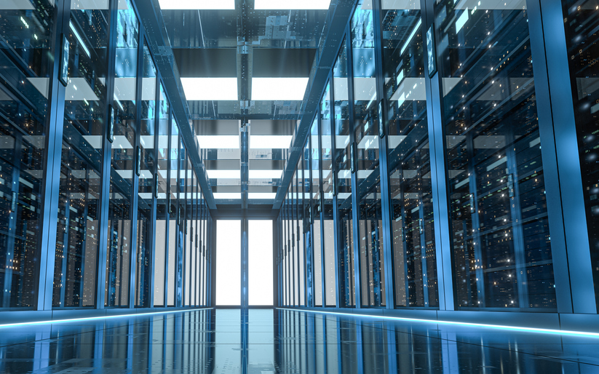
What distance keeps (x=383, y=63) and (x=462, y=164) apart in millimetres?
3528

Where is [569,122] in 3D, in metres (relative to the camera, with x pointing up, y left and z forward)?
(0.46, -1.95, 3.70)

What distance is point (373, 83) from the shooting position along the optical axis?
30.2 feet

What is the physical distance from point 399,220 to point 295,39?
5500 mm

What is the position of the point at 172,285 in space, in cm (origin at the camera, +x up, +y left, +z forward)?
(-337, 434, 1525)

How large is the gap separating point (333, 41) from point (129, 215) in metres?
6.00

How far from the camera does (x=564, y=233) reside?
12.0 feet

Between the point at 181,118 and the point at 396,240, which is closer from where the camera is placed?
the point at 396,240

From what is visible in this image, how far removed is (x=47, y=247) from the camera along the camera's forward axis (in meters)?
5.13

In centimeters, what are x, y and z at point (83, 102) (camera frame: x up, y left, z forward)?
(126, 323, 665)

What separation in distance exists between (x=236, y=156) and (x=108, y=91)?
10989mm

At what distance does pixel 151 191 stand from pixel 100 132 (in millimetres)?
4446

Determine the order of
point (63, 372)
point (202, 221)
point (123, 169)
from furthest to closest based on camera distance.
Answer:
1. point (202, 221)
2. point (123, 169)
3. point (63, 372)

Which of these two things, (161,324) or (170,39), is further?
(170,39)

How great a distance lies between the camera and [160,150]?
41.9ft

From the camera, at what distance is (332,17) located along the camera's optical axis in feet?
33.0

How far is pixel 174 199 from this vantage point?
1497cm

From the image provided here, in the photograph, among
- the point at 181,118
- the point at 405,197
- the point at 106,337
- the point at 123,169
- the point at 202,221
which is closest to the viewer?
the point at 106,337

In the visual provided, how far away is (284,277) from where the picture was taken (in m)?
23.6

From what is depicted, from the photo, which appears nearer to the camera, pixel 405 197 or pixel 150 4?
pixel 405 197

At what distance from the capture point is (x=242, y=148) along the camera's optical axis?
57.5ft

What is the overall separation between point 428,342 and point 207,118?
1301 centimetres

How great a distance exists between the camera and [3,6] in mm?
4567
